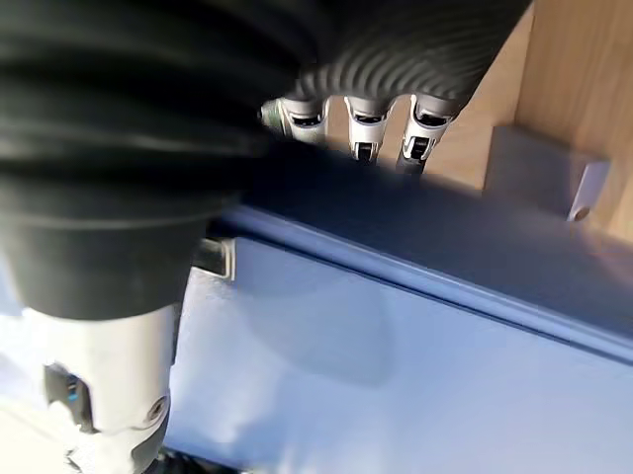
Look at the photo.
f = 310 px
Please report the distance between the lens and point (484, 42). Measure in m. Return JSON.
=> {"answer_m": 0.069}
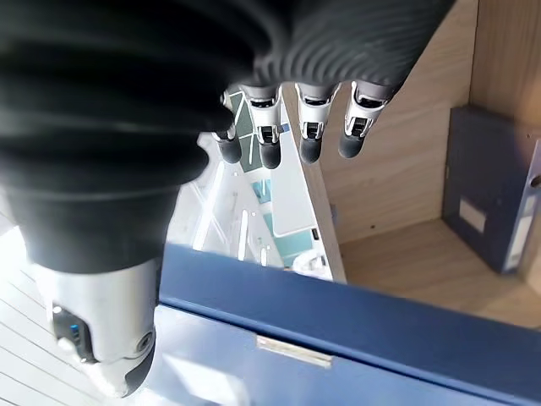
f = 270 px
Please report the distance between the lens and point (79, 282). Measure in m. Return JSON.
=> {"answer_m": 0.066}
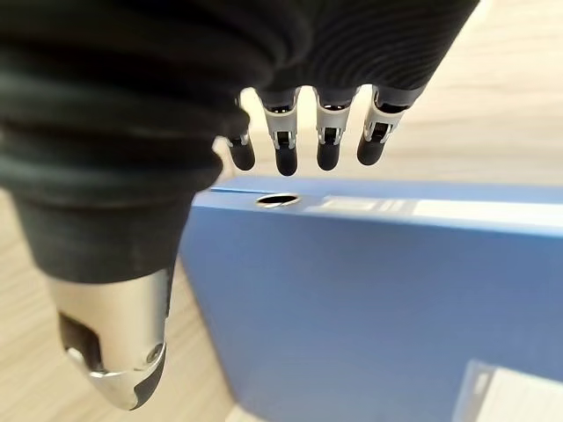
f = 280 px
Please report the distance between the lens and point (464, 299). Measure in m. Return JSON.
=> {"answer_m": 0.143}
